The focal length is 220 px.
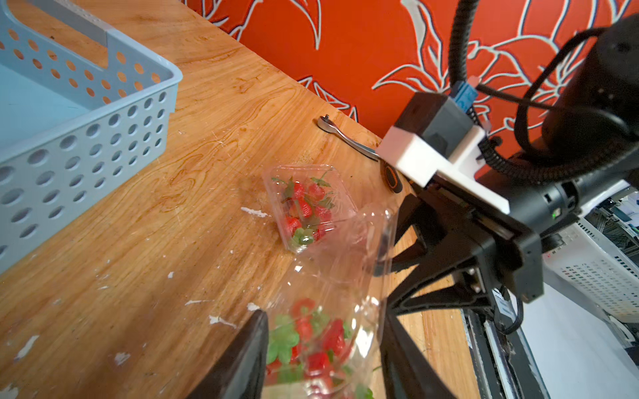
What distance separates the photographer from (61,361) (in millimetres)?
120

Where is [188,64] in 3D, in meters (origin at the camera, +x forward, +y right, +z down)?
(0.347, -0.209, -0.186)

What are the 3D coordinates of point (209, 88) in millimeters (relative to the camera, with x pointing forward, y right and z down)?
(334, -170, -146)

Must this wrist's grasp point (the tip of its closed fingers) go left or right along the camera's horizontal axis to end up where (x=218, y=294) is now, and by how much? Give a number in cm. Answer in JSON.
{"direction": "left", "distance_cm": 8.2}

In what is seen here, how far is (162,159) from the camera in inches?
8.79

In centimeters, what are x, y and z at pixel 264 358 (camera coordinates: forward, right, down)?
(9.0, -2.4, 6.3)

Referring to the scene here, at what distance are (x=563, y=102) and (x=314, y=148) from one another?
0.928 ft

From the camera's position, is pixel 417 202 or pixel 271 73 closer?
pixel 417 202

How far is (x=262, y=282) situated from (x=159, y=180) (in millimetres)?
130

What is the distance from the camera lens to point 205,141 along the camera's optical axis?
0.27 m

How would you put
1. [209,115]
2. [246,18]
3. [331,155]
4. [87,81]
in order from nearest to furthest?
[87,81], [209,115], [331,155], [246,18]

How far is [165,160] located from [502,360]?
448 millimetres

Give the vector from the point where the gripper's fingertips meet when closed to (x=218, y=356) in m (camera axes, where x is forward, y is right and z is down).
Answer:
(0.057, -0.072, 0.054)

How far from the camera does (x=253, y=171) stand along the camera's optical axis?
27.4 centimetres

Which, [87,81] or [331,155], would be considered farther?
[331,155]

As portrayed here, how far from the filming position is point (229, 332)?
0.16 meters

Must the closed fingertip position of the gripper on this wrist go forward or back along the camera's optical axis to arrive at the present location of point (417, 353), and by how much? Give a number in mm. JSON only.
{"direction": "back", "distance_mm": 25}

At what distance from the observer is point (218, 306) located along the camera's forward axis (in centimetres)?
16.9

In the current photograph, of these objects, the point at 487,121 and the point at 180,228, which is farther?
the point at 487,121

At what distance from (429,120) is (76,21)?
0.27m

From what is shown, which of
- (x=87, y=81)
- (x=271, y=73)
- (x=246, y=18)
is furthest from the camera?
(x=246, y=18)

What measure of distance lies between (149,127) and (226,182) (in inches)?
3.23

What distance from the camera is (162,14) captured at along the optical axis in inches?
15.78

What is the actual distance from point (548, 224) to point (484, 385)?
187mm

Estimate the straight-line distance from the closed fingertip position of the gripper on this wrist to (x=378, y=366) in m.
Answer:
0.14

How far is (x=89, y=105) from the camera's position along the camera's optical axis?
21.1 centimetres

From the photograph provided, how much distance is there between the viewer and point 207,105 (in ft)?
1.01
